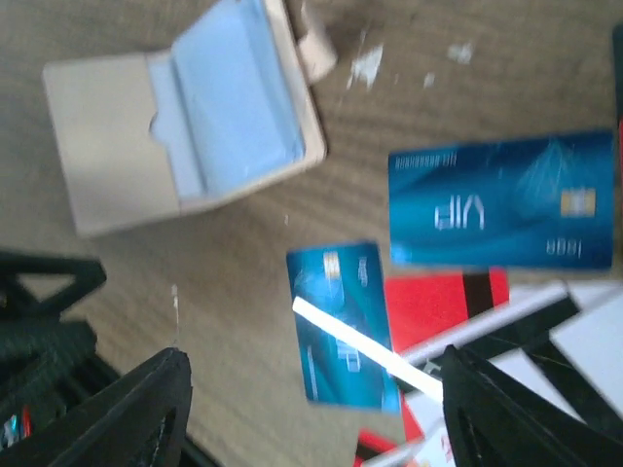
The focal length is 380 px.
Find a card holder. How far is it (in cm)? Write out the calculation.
Location: (180, 130)
Edge pixels: (61, 161), (336, 60)
Size in pixels = √((336 − 61)² + (161 − 60)²) = 293 px
Physical size ≈ 16.4 cm
Depth = focal length × physical size / size in pixels = 380 × 16.4 / 293 = 21.3 cm
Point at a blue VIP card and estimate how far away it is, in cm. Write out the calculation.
Location: (524, 203)
Edge pixels: (501, 142), (501, 265)
Size in pixels = 265 − 142 = 123 px
Physical size ≈ 5.1 cm
Depth = focal length × physical size / size in pixels = 380 × 5.1 / 123 = 15.8 cm
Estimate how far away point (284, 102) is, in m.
0.195
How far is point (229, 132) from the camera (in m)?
0.212
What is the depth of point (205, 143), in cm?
22.3
